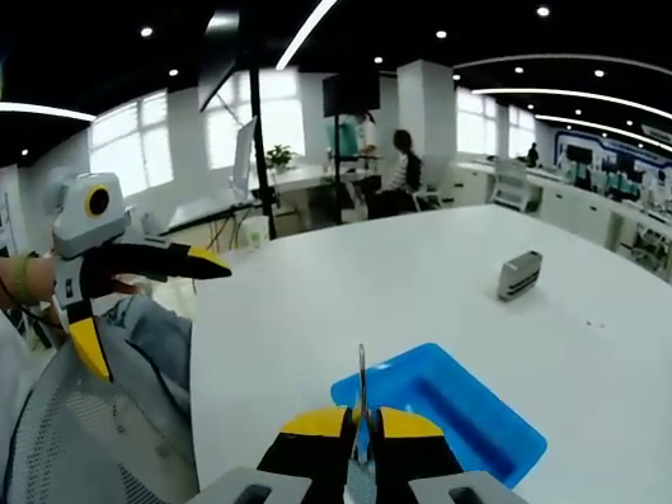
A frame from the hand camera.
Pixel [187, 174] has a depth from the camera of 3.627 metres.
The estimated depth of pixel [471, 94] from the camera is 4.343 metres.
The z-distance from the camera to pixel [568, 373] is 0.221 metres.
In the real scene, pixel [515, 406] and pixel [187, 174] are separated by 4.480 metres, point to point.
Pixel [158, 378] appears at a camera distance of 0.237 metres.
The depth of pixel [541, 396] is 0.206 metres.
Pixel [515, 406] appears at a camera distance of 0.206 metres.
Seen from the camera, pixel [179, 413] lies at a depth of 0.231 metres.
